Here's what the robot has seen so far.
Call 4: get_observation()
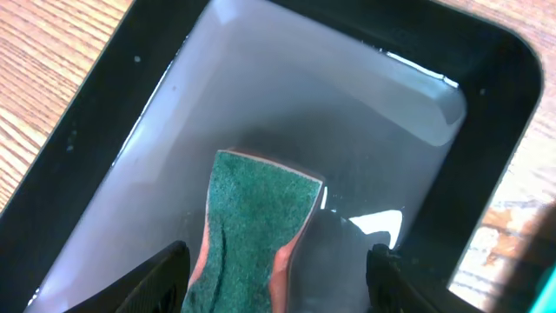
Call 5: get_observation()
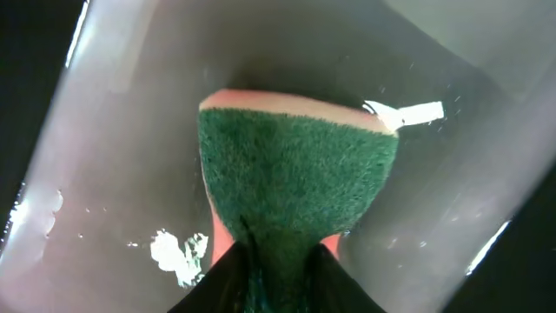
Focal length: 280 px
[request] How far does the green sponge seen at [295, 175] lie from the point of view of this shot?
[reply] 0.075m.
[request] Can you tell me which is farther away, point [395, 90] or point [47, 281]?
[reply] Point [47, 281].
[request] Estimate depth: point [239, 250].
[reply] 0.085m.
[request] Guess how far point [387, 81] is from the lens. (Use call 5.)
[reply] 0.098m.
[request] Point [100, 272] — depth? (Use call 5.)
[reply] 0.118m.
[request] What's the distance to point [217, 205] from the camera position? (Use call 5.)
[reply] 0.083m.
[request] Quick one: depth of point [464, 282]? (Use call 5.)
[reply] 0.108m.
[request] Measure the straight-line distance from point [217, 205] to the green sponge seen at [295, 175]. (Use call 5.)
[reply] 0.026m.
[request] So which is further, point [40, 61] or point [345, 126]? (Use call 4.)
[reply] Point [40, 61].
